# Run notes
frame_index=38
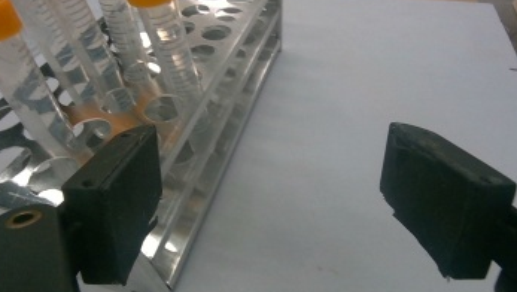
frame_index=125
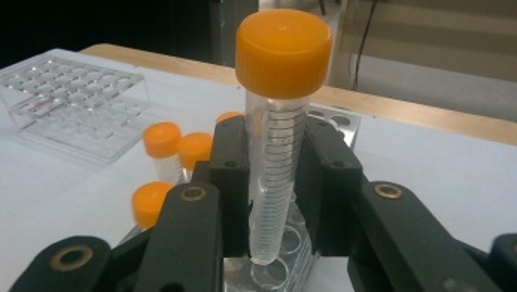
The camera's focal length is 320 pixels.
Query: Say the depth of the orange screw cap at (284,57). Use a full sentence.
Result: In this image, the depth of the orange screw cap at (284,57) is roughly 6.0 cm.
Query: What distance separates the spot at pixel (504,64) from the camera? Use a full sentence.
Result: Relative to the camera, the spot at pixel (504,64) sits at a depth of 129.4 cm.
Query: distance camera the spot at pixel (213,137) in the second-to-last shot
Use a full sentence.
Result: The distance between the lens and the spot at pixel (213,137) in the second-to-last shot is 18.1 cm.
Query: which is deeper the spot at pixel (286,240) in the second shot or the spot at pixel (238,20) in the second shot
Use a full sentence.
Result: Between the spot at pixel (286,240) in the second shot and the spot at pixel (238,20) in the second shot, the object deeper in the scene is the spot at pixel (238,20) in the second shot.
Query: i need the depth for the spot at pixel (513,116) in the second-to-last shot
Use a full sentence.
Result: Seen from the camera, the spot at pixel (513,116) in the second-to-last shot lies at a depth of 24.3 cm.
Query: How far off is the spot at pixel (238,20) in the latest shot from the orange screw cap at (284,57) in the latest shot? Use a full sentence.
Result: The vector from the orange screw cap at (284,57) in the latest shot to the spot at pixel (238,20) in the latest shot has a length of 190.2 cm.
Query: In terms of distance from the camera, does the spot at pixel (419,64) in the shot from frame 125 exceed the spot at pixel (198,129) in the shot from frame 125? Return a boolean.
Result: true
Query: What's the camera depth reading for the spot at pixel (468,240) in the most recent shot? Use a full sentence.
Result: The spot at pixel (468,240) in the most recent shot sits 28.1 cm from the camera.
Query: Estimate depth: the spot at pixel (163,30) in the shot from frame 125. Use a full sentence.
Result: The spot at pixel (163,30) in the shot from frame 125 is at a depth of 144.5 cm.
